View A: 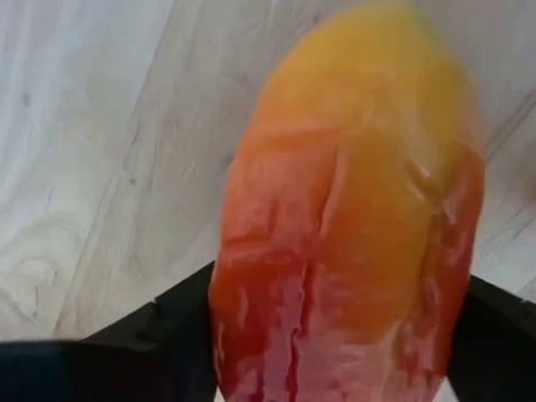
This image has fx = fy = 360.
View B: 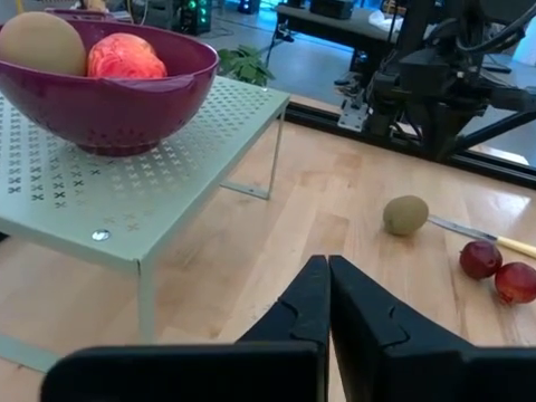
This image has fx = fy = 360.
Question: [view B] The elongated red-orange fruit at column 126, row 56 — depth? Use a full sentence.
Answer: The distance from the camera to the elongated red-orange fruit at column 126, row 56 is 243 millimeters.

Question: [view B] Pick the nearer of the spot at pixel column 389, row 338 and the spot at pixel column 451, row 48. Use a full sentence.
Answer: Of the spot at pixel column 389, row 338 and the spot at pixel column 451, row 48, the shallower in depth is the spot at pixel column 389, row 338.

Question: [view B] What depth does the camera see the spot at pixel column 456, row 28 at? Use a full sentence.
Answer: The spot at pixel column 456, row 28 is at a depth of 368 millimeters.

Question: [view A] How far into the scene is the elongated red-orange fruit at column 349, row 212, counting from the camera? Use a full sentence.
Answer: In camera coordinates, the elongated red-orange fruit at column 349, row 212 has a depth of 67 millimeters.

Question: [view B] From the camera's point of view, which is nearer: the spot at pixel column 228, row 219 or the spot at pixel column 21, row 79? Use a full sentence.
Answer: Comparing how far the spot at pixel column 228, row 219 and the spot at pixel column 21, row 79 are from the camera, the nearer is the spot at pixel column 21, row 79.

